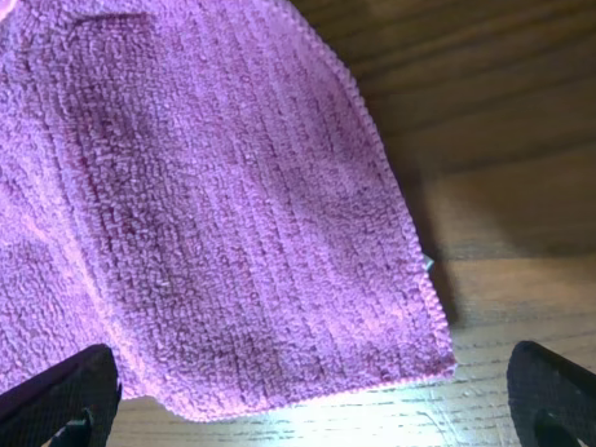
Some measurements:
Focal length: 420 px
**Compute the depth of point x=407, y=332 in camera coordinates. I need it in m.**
0.123

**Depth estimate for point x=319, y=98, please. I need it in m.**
0.127

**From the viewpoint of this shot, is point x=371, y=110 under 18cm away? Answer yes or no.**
Yes.

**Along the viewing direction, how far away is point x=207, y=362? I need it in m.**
0.143

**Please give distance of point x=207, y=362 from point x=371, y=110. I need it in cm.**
10.0

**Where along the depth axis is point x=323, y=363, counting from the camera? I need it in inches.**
5.5

